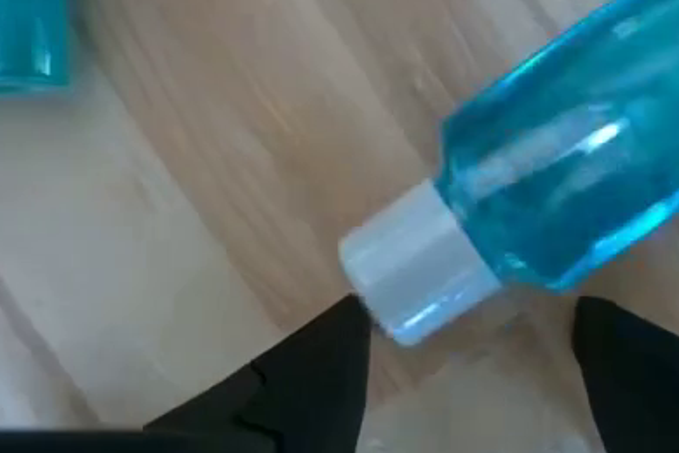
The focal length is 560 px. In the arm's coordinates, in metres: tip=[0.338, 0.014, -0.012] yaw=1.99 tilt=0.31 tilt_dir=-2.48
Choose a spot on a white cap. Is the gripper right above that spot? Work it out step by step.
White cap: pixel (420, 263)
Spot straight below the gripper: (475, 315)
Offset right in the picture ~ -0.009 m
Offset up in the picture ~ 0.013 m
Picture right, in the arm's axes = (cos(yaw), sin(yaw)) = (cos(1.99), sin(1.99)) = (-0.407, 0.913)
Picture up, in the arm's axes = (-sin(yaw), cos(yaw)) = (-0.913, -0.407)
Move = offset right * picture right + offset up * picture up = -0.009 * (-0.407, 0.913) + 0.013 * (-0.913, -0.407) = (-0.008, -0.014) m
New position = tip + move = (0.338, 0.014) + (-0.008, -0.014) = (0.330, 0.000) m
Length of the move = sqrt((-0.008)**2 + (-0.014)**2) = 0.016 m
Lined up (within 0.02 m)? 0.016 < 0.02, so yes
